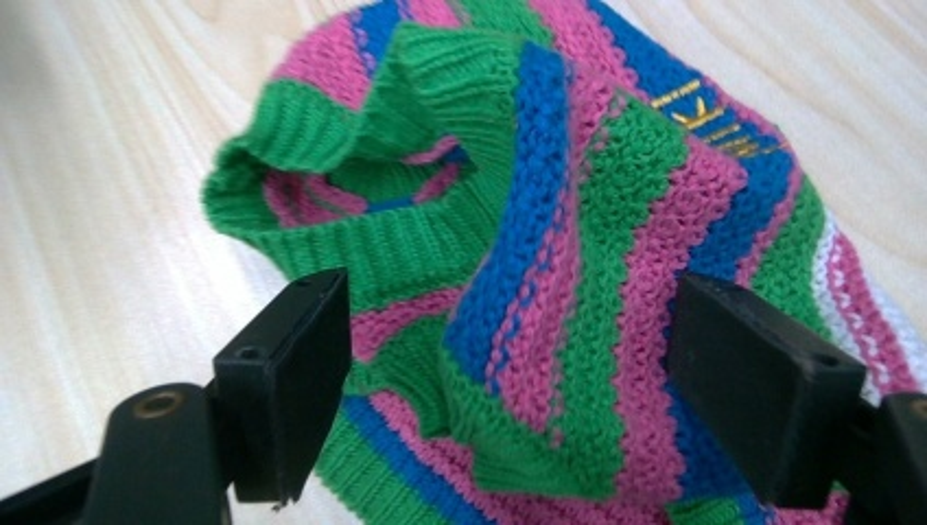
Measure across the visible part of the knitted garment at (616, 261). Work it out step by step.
Real span: about 12.4 cm
Opposite edges: (276, 261), (858, 261)
Span in pixels = 858 - 276 = 582 px
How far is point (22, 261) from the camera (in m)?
0.158
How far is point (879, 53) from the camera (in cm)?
13.5
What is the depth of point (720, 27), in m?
0.142
